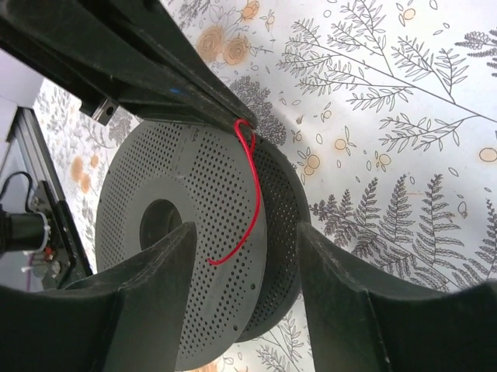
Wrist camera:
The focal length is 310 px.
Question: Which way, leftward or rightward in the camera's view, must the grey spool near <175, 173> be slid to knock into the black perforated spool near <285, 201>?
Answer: rightward

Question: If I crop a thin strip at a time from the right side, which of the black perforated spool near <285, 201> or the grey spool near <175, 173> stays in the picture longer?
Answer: the grey spool

